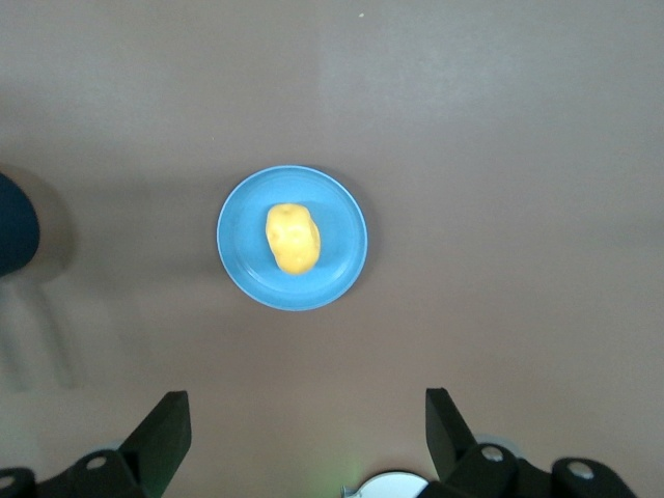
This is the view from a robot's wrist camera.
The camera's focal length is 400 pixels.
Prompt: If I wanted my jaws lined up with the blue plate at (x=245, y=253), how far would I slide sideways? Roughly is fine. Write numbers in words.
Response: One hundred five millimetres left.

Prompt: Moving forward 900 millimetres along where it's aimed, does the hand stay short of the blue plate?
Response: No.

